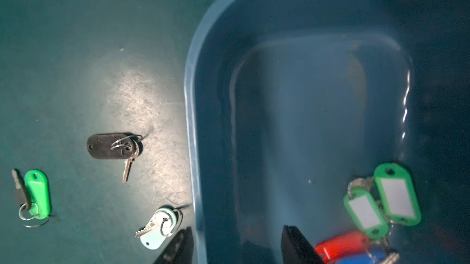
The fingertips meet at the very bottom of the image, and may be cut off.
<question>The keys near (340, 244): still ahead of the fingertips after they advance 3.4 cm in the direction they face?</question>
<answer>Yep</answer>
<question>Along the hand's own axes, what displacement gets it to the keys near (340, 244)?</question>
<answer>Right 9.1 cm, down 6.3 cm, forward 4.7 cm</answer>
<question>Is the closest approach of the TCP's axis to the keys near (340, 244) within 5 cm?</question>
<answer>Nope</answer>
